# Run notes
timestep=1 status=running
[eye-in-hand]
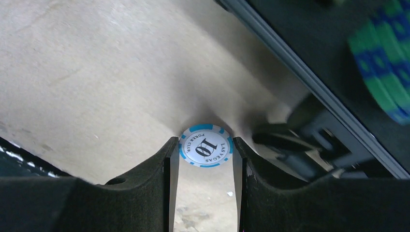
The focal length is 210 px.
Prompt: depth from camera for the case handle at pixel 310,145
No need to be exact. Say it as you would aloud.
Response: ten centimetres

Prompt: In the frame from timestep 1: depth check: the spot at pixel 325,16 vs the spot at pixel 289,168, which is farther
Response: the spot at pixel 289,168

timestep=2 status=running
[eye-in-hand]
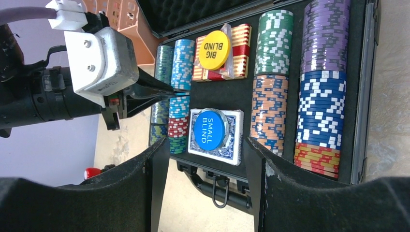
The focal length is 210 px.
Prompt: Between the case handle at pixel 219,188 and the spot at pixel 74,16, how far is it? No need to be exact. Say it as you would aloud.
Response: twenty-seven centimetres

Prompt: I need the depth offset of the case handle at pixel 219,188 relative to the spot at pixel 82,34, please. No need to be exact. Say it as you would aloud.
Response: sixteen centimetres

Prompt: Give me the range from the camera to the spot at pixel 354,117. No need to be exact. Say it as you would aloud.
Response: eighteen centimetres

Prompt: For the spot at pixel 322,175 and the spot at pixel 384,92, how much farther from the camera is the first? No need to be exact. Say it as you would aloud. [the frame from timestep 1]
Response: eight centimetres

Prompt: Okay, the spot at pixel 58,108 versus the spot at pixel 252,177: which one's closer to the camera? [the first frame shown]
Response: the spot at pixel 252,177

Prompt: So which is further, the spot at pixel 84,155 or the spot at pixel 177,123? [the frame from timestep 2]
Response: the spot at pixel 84,155

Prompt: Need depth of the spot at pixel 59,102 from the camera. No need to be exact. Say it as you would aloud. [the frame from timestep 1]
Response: fifteen centimetres

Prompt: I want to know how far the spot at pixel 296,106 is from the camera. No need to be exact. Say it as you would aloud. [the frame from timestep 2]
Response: twenty-one centimetres

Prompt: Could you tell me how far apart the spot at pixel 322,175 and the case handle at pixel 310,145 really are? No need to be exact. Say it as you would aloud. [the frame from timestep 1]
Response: five centimetres

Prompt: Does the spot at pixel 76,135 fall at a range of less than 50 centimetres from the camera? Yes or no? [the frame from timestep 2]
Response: no

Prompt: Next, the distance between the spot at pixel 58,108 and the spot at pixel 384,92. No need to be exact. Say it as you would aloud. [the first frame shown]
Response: eighteen centimetres

